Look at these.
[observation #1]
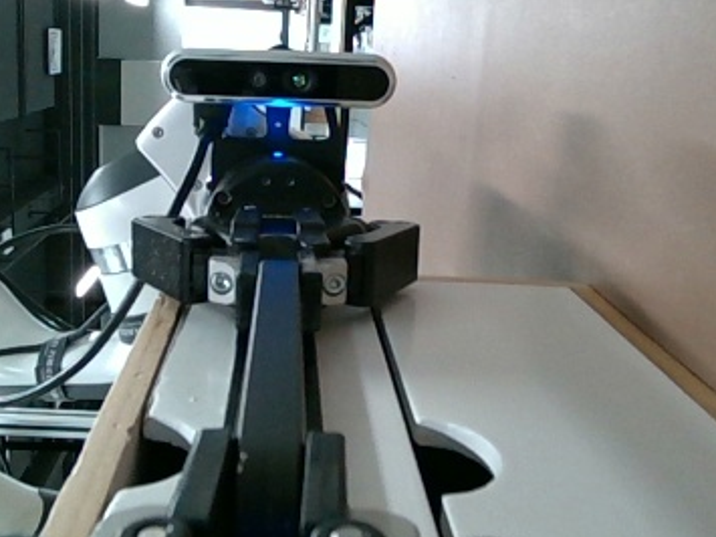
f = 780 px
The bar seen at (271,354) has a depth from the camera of 193 mm.
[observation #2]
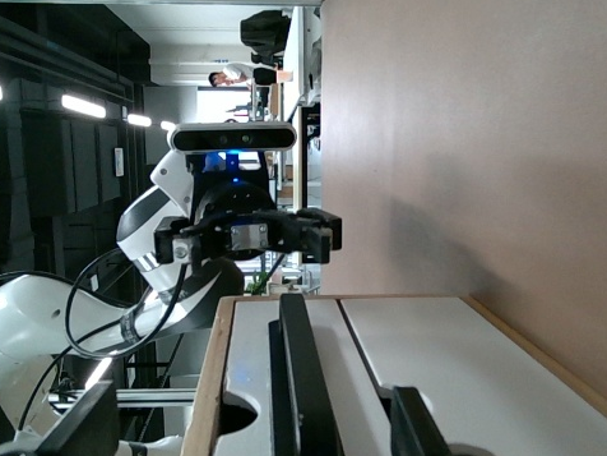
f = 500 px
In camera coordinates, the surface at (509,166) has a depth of 350 mm.
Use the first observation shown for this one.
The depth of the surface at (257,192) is 328 mm.
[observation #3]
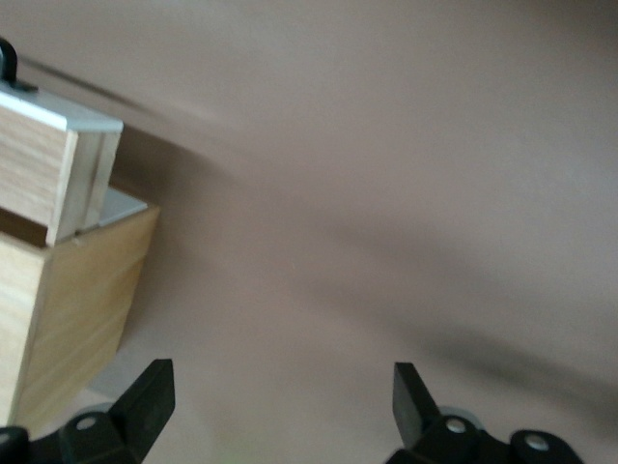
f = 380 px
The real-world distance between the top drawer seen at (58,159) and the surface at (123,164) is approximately 173 mm.
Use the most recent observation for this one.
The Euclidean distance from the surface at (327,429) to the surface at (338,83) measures 496 mm.
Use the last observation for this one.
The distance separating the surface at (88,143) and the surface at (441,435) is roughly 353 mm.
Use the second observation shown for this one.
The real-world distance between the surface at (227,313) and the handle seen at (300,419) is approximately 197 mm.
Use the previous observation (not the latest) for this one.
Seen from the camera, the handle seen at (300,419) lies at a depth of 163 mm.
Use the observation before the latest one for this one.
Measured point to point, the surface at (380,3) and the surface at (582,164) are 518 mm apart.
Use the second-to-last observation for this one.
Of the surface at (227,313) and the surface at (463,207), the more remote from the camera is the surface at (463,207).
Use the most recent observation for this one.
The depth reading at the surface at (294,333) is 530 mm.
